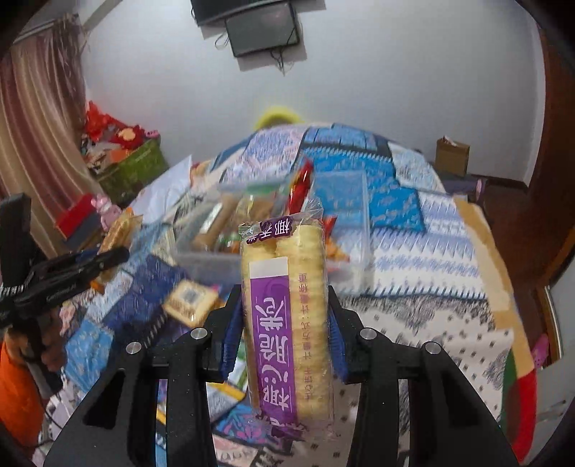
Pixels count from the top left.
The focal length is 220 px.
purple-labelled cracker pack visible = Yes.
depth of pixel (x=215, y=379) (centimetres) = 6.2
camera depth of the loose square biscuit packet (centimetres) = 24.3
